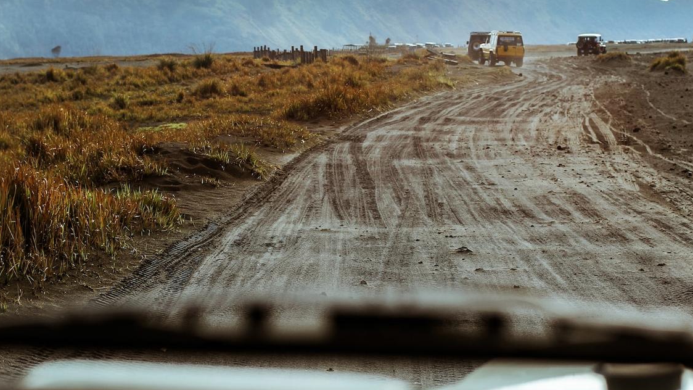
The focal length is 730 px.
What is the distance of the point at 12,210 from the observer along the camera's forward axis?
20.1 ft

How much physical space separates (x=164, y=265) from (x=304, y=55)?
48.6 m

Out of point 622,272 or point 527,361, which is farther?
point 622,272

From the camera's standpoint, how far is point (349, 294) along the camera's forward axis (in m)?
5.52

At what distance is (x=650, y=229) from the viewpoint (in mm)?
7401

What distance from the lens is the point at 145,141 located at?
11.1 metres

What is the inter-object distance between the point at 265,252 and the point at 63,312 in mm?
2177

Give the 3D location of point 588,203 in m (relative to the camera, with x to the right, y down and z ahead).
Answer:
(2.88, 0.11, 8.67)

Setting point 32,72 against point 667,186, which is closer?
point 667,186

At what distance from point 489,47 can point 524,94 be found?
2435 centimetres

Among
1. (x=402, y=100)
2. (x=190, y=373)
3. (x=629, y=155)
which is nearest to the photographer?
(x=190, y=373)

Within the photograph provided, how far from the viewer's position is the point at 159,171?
9.84m

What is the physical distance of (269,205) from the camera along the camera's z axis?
8998 millimetres

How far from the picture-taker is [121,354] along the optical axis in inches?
170

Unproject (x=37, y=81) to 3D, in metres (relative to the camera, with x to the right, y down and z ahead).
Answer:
(-16.50, -6.08, 38.68)

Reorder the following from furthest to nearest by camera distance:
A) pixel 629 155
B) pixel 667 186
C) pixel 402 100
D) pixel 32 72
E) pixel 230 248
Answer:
pixel 32 72 > pixel 402 100 > pixel 629 155 > pixel 667 186 > pixel 230 248

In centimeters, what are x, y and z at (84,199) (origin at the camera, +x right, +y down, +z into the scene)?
(-255, 4, 704)

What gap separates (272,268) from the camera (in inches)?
247

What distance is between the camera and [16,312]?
4918 mm

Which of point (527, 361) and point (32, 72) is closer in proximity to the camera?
point (527, 361)

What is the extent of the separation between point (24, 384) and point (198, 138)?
8.71 m

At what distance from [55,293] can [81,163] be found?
4999 mm

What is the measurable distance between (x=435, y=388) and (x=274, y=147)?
32.0ft
